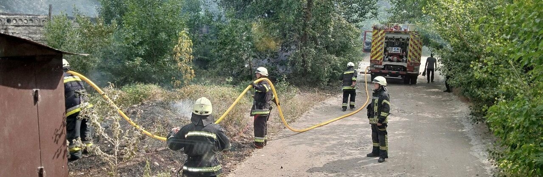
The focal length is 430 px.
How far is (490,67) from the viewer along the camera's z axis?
309 inches

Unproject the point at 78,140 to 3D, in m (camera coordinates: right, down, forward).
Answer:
(-2.36, 0.63, 5.29)

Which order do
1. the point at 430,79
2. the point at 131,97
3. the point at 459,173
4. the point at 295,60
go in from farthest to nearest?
the point at 430,79, the point at 295,60, the point at 131,97, the point at 459,173

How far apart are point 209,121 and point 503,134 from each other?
3.84 metres

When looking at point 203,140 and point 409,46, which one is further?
point 409,46

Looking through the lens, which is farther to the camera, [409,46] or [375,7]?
[375,7]

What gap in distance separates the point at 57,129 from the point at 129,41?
9.43 metres

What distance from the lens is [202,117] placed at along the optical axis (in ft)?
15.8

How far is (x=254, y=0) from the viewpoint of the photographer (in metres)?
15.7

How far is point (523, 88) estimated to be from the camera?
21.3 feet

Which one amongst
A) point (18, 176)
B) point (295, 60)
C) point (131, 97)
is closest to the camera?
point (18, 176)

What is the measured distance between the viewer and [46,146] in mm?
4445

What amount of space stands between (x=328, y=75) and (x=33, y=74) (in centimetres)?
1347

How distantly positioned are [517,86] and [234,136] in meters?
5.08

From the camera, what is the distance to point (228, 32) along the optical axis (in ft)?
49.4

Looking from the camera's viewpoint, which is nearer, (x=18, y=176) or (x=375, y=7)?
(x=18, y=176)

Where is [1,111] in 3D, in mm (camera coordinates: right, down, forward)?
(-2422, 203, 3889)

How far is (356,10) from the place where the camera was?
66.7ft

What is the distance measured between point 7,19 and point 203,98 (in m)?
11.6

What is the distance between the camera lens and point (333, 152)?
26.3ft

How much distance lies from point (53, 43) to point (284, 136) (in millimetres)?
7942

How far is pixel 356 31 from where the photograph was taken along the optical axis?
17.9m

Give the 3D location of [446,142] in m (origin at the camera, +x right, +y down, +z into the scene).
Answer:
(3.56, 1.10, 8.84)
